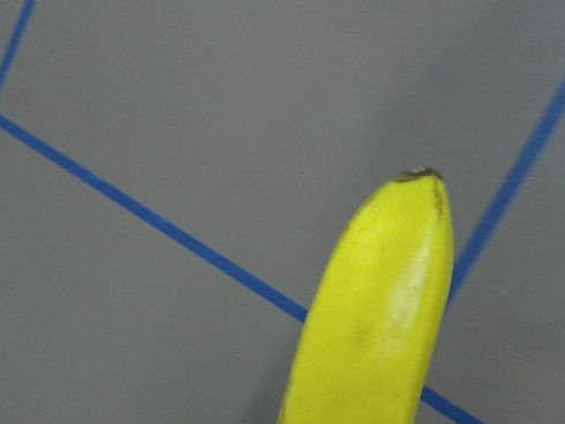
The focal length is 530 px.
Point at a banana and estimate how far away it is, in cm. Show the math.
Position in the image: (346, 419)
Opposite edges: (297, 353), (424, 377)
Size in pixels = sqrt((424 - 297)**2 + (377 - 353)**2) = 129 px
True size ~ 3.2 cm
Depth = focal length * true size / size in pixels = 530 * 3.2 / 129 = 13.1 cm
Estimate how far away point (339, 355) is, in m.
0.13
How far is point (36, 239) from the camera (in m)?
0.44
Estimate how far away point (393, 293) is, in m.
0.13
